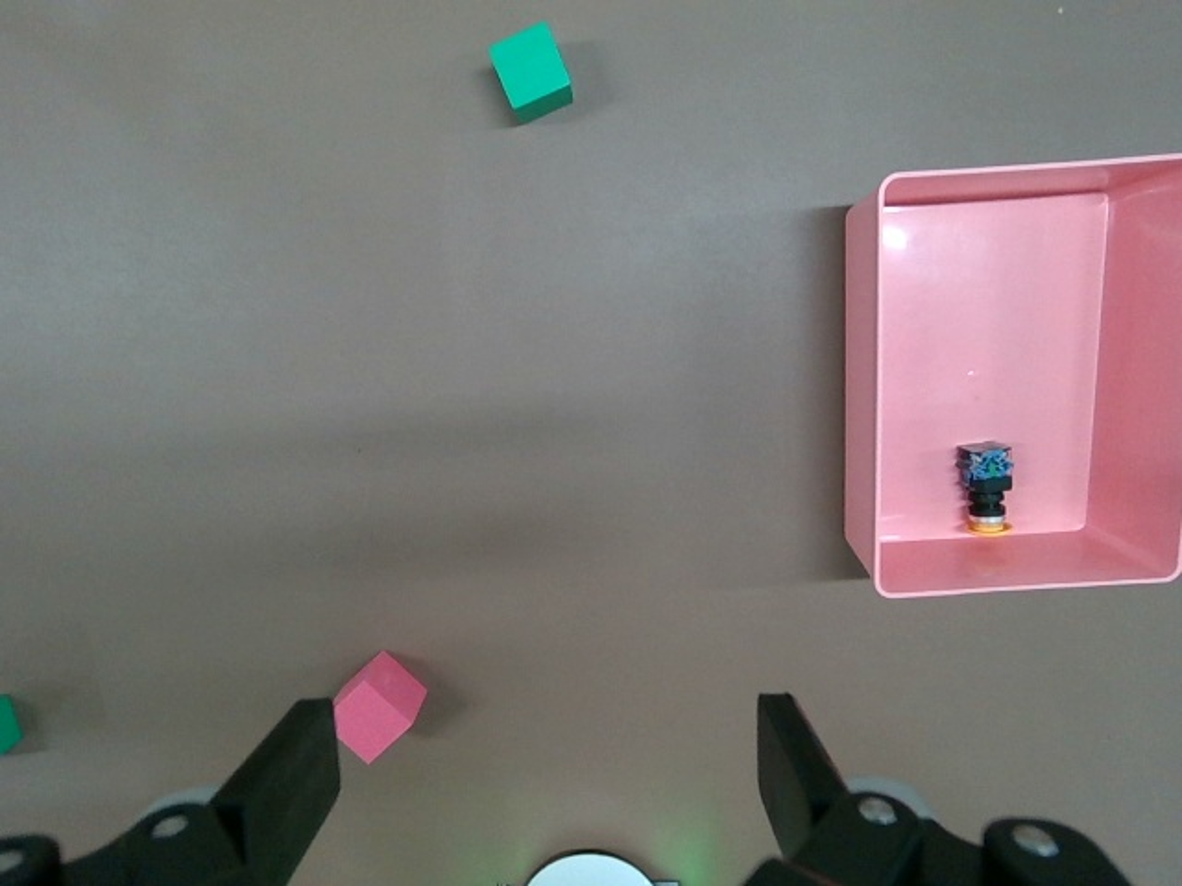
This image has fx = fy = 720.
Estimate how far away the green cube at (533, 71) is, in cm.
54.3
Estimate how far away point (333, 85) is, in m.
0.588
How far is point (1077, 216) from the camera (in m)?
0.599
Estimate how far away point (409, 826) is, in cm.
72.4
